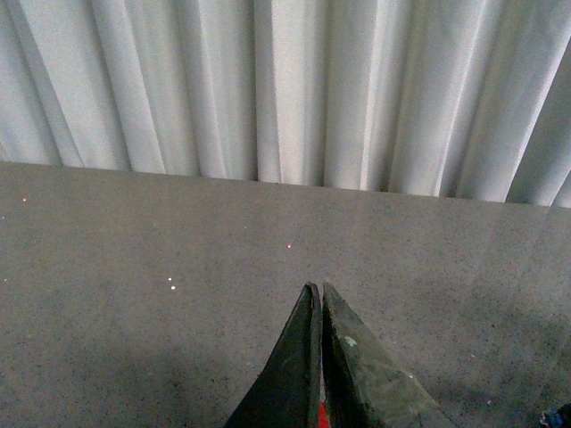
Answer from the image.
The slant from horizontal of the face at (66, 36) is 79°.
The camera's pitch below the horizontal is 30°.
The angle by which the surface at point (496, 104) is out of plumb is 8°.
